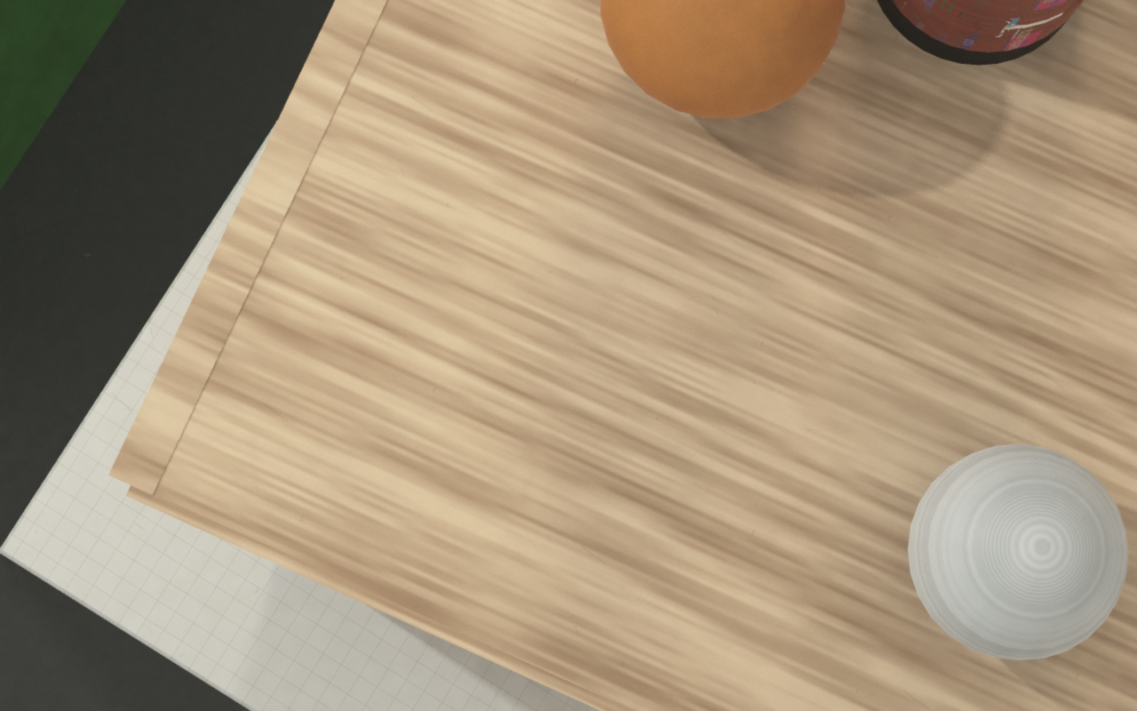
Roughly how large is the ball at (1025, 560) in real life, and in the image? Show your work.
Actual size ≈ 6.0 cm
Opposite edges: (940, 475), (1094, 629)
Apparent size = √((1094 - 940)² + (629 - 475)²) = 218 px
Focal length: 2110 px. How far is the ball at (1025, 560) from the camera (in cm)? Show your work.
Depth = focal length × actual size / apparent size = 2110 × 6.0 / 218 = 58.1 cm
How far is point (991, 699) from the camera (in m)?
0.633
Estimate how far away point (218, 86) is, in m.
1.725
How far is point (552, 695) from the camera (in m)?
1.034
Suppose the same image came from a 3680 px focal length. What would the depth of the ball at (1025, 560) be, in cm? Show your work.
Depth = focal length × actual size / apparent size = 3680 × 6.0 / 218 = 101.3 cm
